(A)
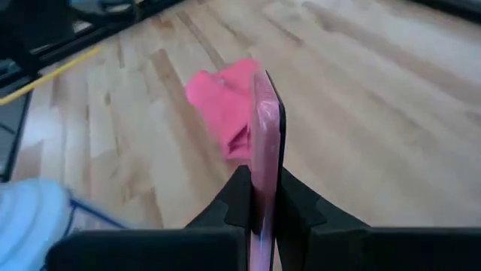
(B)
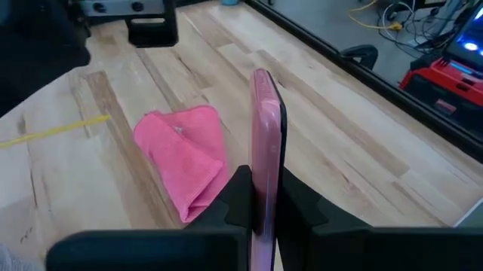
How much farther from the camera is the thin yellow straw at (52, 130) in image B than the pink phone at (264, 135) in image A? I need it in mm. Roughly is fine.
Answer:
293 mm
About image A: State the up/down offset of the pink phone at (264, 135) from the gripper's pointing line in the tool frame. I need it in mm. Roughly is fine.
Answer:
31 mm up
